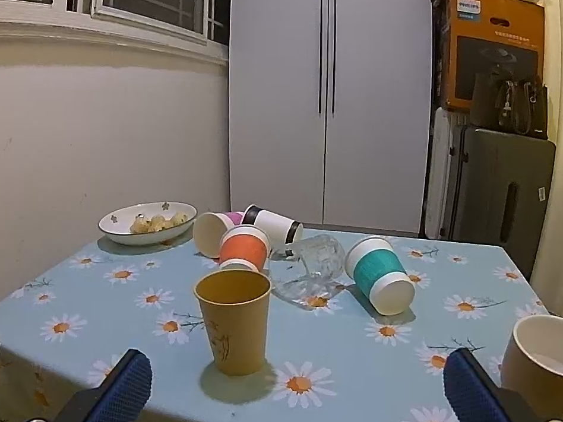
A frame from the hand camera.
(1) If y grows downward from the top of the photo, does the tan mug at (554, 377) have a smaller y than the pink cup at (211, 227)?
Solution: No.
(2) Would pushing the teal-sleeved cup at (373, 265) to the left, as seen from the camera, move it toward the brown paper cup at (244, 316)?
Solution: Yes.
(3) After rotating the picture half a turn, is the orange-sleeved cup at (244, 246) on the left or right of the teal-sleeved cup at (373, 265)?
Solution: Right.
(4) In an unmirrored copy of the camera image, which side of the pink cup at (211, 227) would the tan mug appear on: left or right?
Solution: Right.
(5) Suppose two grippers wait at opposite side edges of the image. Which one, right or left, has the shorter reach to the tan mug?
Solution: Right.
